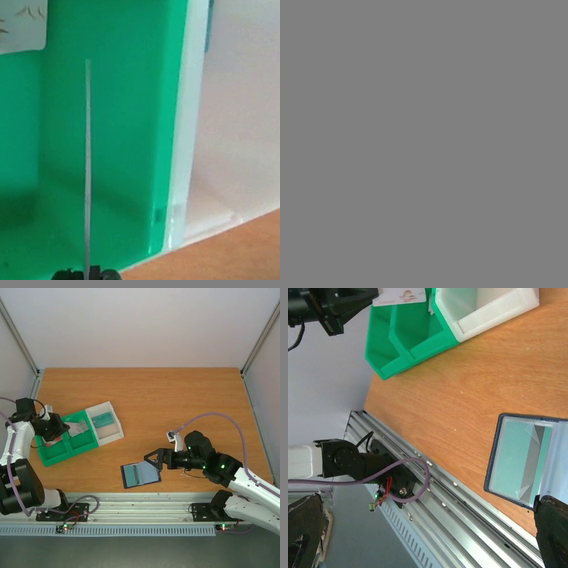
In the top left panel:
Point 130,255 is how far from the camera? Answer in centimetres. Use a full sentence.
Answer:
From where the picture was taken, point 130,255 is about 19.8 centimetres away.
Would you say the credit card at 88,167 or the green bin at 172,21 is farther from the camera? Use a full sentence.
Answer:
Checking the credit card at 88,167 against the green bin at 172,21, the farther from the camera turns out to be the credit card.
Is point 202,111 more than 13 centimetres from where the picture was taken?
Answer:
yes
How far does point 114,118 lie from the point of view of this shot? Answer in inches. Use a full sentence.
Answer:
Looking through the camera, point 114,118 is about 7.8 inches away.
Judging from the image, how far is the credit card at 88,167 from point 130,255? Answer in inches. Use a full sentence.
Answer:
The actual distance between the credit card at 88,167 and point 130,255 is close to 1.6 inches.
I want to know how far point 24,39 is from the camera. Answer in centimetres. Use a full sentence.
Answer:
From the lens, point 24,39 is about 20.8 centimetres away.
